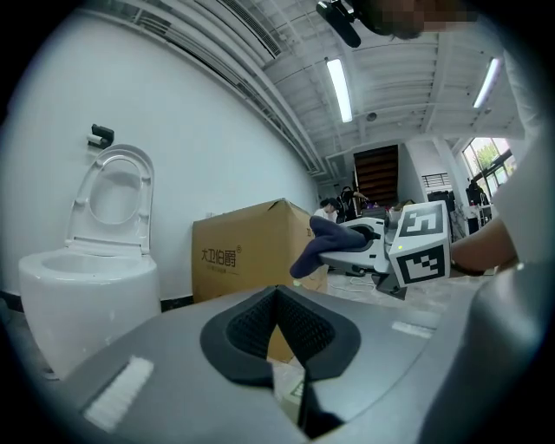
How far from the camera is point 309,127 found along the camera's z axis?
2372mm

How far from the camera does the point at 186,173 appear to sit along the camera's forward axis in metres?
0.863

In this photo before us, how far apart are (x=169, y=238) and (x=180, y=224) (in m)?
0.131

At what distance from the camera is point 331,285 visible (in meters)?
1.252

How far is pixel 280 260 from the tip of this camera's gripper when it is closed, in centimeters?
34.5

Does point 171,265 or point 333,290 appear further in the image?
point 333,290

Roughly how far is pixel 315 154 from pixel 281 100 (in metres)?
1.551

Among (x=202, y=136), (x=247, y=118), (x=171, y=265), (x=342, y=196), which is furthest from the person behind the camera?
(x=342, y=196)

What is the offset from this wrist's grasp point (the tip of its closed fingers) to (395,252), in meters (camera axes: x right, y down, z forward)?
(0.128, -0.018, 0.008)

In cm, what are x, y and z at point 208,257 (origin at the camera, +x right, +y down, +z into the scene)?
(-39.0, 20.7, 68.6)

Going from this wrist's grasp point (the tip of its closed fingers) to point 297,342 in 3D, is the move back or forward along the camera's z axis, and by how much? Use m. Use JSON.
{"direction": "back", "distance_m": 0.039}

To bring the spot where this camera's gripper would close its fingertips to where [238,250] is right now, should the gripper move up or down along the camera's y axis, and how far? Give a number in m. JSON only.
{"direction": "down", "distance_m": 0.070}

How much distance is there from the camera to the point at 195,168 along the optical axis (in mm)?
931

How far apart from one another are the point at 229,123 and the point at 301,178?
6.807 ft

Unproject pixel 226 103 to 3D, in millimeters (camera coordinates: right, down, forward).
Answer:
(-620, -1470, 1236)

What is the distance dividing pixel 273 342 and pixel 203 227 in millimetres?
723

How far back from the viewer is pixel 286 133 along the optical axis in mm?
2289

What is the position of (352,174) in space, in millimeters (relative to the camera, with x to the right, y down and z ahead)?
(2502, -1563, 3850)

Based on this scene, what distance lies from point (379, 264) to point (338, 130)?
312.7 cm

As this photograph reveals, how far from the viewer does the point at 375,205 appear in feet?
8.470

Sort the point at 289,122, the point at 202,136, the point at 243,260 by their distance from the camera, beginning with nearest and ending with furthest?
the point at 243,260 < the point at 202,136 < the point at 289,122

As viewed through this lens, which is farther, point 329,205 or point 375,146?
point 375,146

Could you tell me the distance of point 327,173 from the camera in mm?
3733

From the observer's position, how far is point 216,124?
1115 millimetres

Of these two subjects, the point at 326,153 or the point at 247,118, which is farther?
the point at 326,153

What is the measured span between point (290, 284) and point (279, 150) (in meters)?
2.382

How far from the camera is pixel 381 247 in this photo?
6.13 inches
